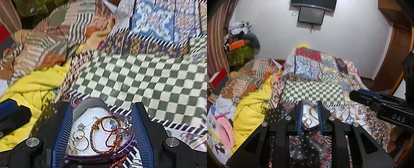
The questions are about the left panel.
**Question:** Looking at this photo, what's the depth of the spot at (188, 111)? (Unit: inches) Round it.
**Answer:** Roughly 9 in from the viewpoint.

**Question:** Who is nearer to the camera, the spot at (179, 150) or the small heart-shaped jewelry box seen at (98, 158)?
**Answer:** The spot at (179, 150) is the nearer one.

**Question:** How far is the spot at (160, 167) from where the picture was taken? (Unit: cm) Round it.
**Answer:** Depth: 7 cm.

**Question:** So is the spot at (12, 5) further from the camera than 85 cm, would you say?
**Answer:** Yes

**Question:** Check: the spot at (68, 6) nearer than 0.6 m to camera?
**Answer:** No

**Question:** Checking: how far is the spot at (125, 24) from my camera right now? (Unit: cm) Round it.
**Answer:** Looks like 51 cm.

